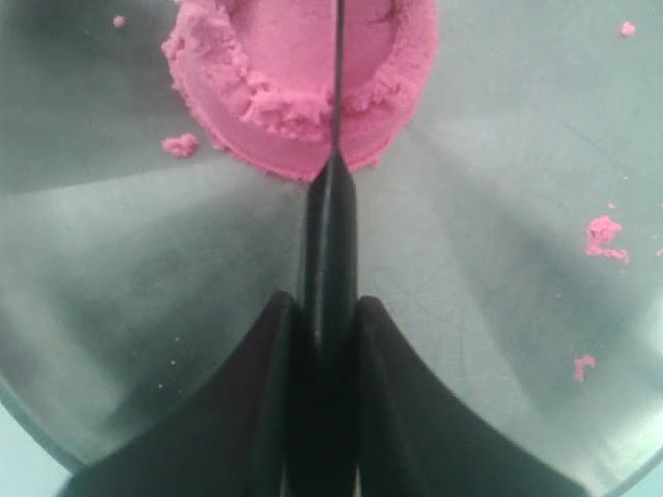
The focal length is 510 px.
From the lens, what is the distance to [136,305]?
136 millimetres

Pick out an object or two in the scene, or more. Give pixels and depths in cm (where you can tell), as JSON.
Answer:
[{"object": "dough mound", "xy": [299, 84]}, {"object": "black knife", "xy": [331, 227], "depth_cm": 11.6}]

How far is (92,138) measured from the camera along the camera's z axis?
0.453 ft

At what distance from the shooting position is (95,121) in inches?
5.45

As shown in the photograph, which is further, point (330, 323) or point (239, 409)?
point (330, 323)

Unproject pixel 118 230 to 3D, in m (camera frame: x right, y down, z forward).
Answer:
(-0.057, -0.005, 0.137)

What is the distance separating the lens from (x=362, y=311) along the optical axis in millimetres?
114

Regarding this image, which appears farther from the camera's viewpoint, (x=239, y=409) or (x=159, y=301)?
(x=159, y=301)

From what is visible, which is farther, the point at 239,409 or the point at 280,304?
the point at 280,304

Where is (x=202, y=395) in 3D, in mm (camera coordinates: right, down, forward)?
(-20, 23, 80)

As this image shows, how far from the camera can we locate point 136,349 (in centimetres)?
13.5

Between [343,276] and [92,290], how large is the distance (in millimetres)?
68

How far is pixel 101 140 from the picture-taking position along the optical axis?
0.454ft

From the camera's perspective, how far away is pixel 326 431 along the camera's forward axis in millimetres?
108

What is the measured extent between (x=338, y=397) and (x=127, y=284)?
6.5 cm

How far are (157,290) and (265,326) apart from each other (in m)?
0.046

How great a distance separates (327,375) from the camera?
0.359 feet
